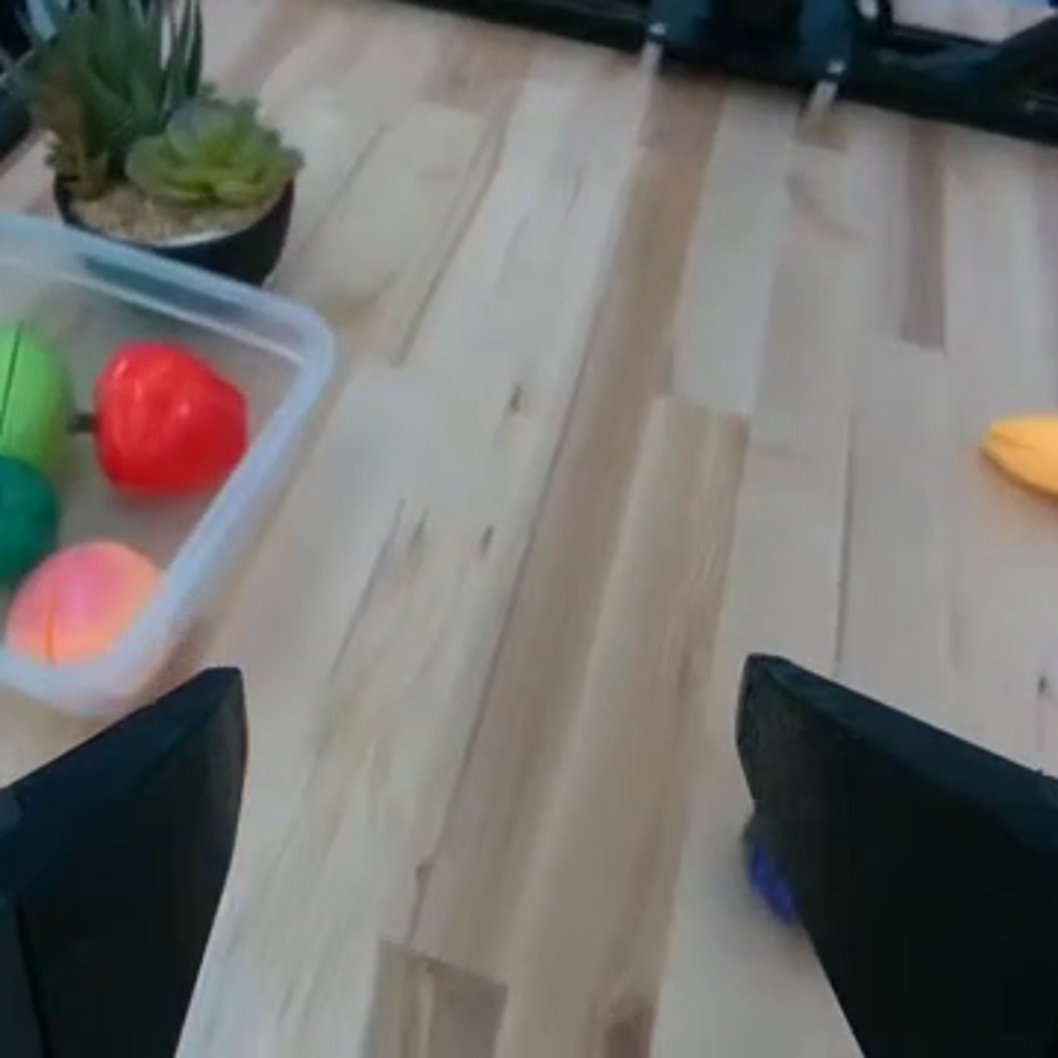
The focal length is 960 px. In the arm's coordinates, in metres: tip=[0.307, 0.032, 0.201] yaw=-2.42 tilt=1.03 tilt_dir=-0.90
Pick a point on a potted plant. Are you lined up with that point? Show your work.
Potted plant: at (171, 160)
Spot straight below the gripper: below the image
Error right in the image ≈ -0.096 m
Error up in the image ≈ 0.311 m
Image right, in the arm's axes = (cos(yaw), sin(yaw)) = (cos(-2.42), sin(-2.42)) = (-0.751, -0.661)
Image up, in the arm's axes = (-sin(yaw), cos(yaw)) = (0.661, -0.751)
Move = error right * image right + error up * image up = -0.096 * (-0.751, -0.661) + 0.311 * (0.661, -0.751) = (0.278, -0.170) m
Goal = tip + move = (0.307, 0.032) + (0.278, -0.170) = (0.585, -0.138) m
Length of the move = sqrt(0.278^2 + (-0.170)^2) = 0.326 m
Lined up (within 0.02 m)? 0.326 >= 0.02, so no
